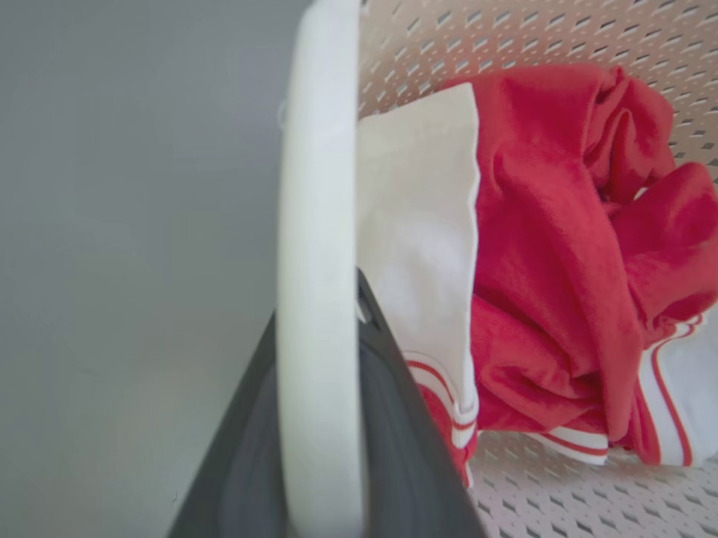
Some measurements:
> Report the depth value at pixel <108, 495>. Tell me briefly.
Pixel <108, 495> has a depth from the camera of 23.3 centimeters.
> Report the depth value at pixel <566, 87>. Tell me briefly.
Pixel <566, 87> has a depth from the camera of 13.4 centimeters.
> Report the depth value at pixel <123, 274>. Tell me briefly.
Pixel <123, 274> has a depth from the camera of 27.7 centimeters.
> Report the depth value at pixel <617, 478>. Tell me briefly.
Pixel <617, 478> has a depth from the camera of 18.7 centimeters.
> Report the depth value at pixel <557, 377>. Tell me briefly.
Pixel <557, 377> has a depth from the camera of 14.3 centimeters.
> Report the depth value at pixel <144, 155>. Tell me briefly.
Pixel <144, 155> has a depth from the camera of 32.1 centimeters.
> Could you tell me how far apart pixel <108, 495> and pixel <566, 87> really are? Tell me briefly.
In the real scene, pixel <108, 495> and pixel <566, 87> are separated by 34.7 centimeters, point to point.
